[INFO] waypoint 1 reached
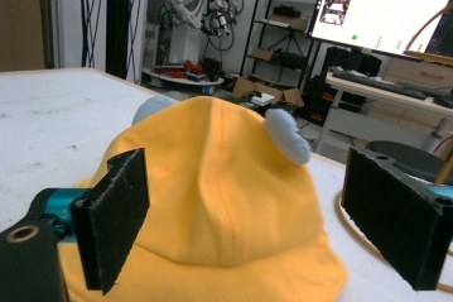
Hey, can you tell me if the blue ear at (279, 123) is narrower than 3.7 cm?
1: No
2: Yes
2
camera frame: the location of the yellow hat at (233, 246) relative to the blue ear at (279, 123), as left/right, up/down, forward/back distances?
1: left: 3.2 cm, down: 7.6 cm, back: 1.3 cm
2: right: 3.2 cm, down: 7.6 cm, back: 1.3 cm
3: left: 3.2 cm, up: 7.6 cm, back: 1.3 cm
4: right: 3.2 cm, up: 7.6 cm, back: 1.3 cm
1
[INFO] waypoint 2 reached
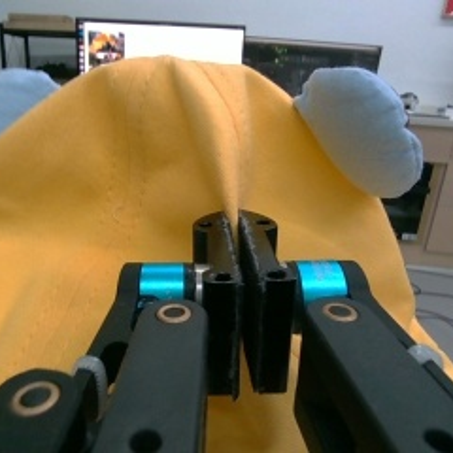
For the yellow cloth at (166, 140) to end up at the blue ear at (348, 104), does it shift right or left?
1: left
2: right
2
